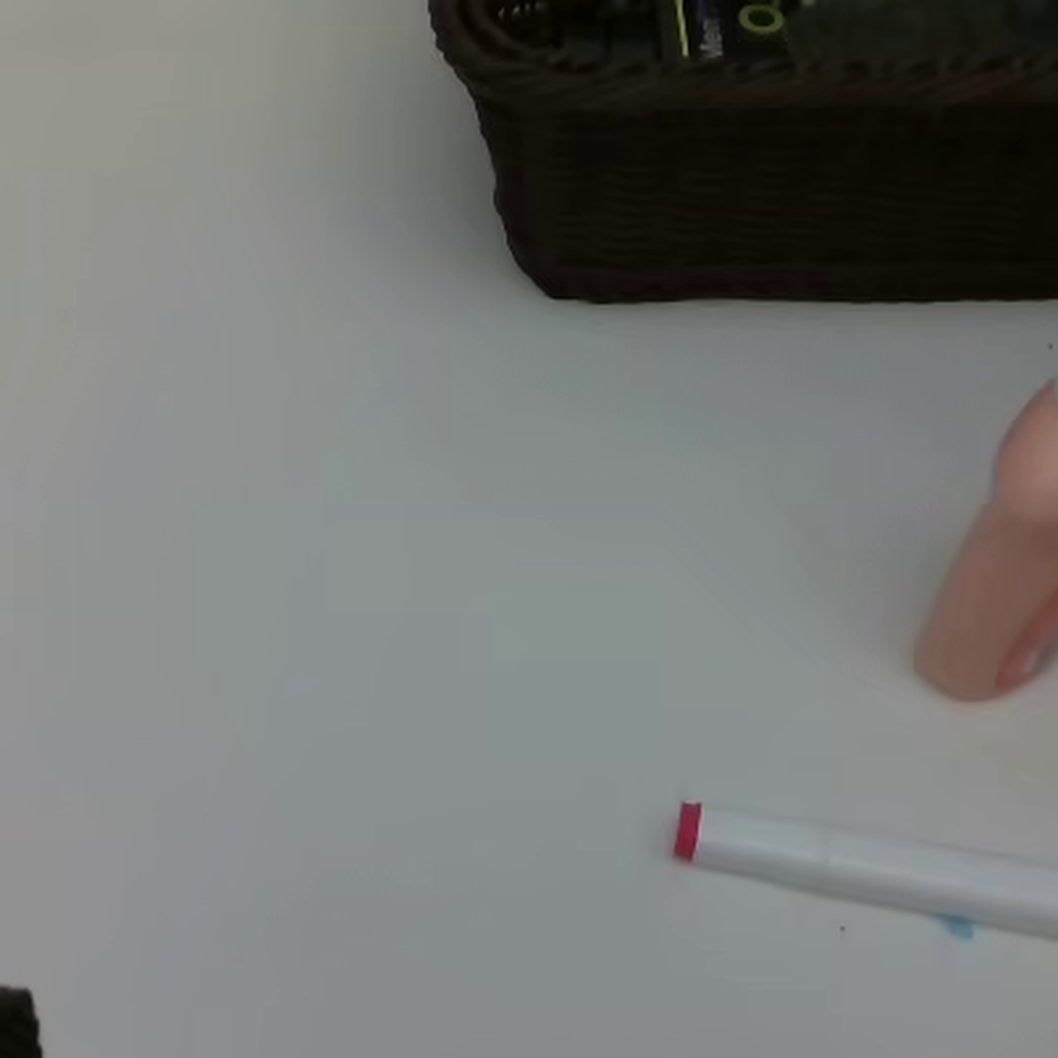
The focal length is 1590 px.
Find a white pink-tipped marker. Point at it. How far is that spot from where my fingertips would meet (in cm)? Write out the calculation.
Where the fingertips would meet: pixel (551, 1027), depth ~ 12.4 cm
White pink-tipped marker: pixel (980, 891), depth ~ 41.6 cm
Ahead = object depth - fingertip depth = 41.6 - 12.4 = 29.2 cm
Right of the fingertips ~ 12.0 cm
Down from the fingertips ~ 3.5 cm
Straight-line distance = sqrt(ahead**2 + right**2 + down**2) = sqrt(29.2**2 + 12.0**2 + 3.5**2) = 31.8 cm
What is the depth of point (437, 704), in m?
0.457
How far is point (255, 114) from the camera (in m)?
0.630
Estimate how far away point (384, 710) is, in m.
0.455
